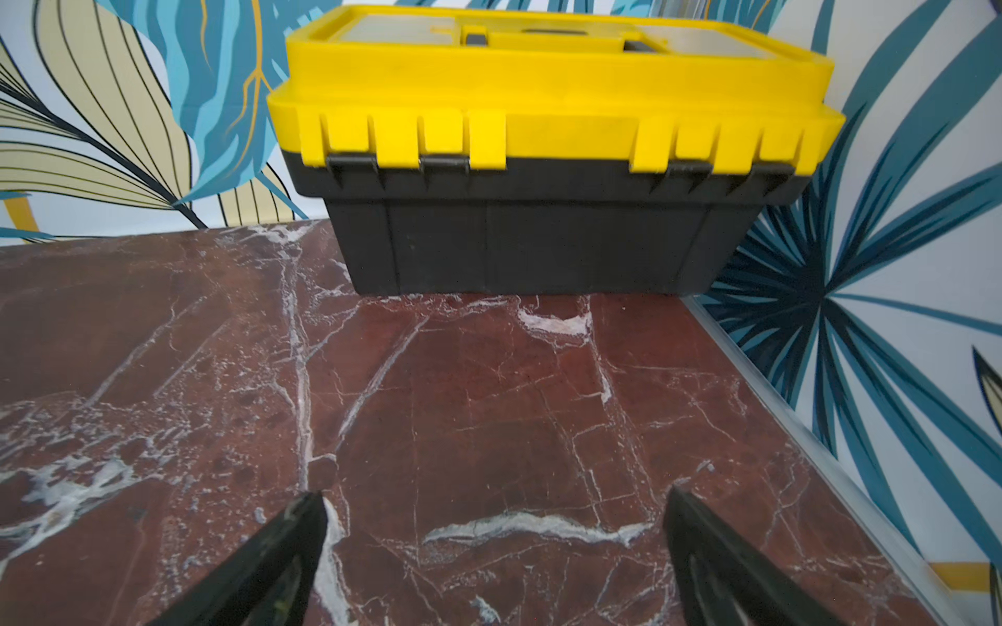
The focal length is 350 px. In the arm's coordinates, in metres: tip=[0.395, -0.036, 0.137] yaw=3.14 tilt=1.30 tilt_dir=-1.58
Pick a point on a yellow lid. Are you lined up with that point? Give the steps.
Yellow lid: pixel (488, 85)
Spot straight below the gripper: (486, 609)
Error right in the image ≈ -0.006 m
Error up in the image ≈ 0.189 m
Image right, in the arm's axes = (cos(yaw), sin(yaw)) = (cos(3.14), sin(3.14)) = (-1.000, 0.002)
Image up, in the arm's axes = (-sin(yaw), cos(yaw)) = (-0.002, -1.000)
Move = error right × image right + error up × image up = -0.006 × (-1.000, 0.002) + 0.189 × (-0.002, -1.000) = (0.006, -0.189) m
Goal = tip + move = (0.395, -0.036) + (0.006, -0.189) = (0.401, -0.225) m
Length of the move = √(0.006² + (-0.189)²) = 0.189 m
Lined up (within 0.02 m)? 0.189 ≥ 0.02, so no
